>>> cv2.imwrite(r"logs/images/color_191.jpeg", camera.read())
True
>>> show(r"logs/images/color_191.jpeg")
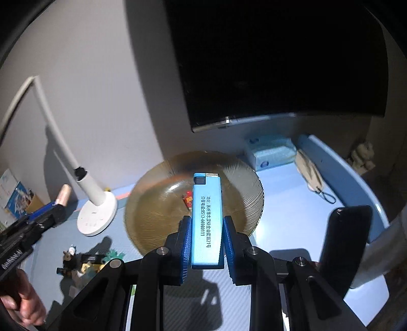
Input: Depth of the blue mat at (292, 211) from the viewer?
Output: 30.6 centimeters
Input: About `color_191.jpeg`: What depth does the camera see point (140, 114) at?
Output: 33.4 centimeters
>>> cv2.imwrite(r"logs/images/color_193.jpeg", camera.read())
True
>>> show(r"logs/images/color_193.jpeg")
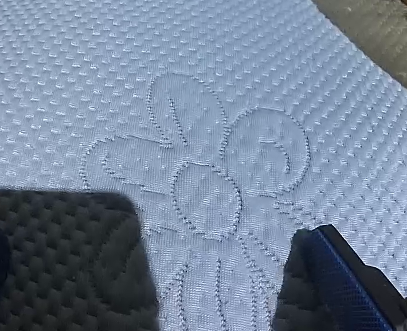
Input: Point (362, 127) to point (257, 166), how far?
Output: 5.3 centimeters
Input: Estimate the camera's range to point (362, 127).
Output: 14.3 centimeters
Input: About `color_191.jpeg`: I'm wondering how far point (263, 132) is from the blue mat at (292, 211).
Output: 25.0 centimeters
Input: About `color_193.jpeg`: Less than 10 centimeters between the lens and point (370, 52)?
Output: No
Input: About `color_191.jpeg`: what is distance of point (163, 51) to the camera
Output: 24.8 centimeters
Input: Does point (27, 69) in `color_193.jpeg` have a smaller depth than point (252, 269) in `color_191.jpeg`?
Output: No
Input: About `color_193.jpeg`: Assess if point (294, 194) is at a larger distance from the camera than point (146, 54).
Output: No
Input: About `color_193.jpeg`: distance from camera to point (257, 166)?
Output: 13.0 centimeters
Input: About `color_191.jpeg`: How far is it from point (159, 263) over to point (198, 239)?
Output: 4.2 centimeters
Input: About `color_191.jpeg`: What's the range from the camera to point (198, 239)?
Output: 10.4 centimeters
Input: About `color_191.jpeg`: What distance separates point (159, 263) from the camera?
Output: 6.6 centimeters
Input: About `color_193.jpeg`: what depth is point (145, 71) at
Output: 14.6 centimeters
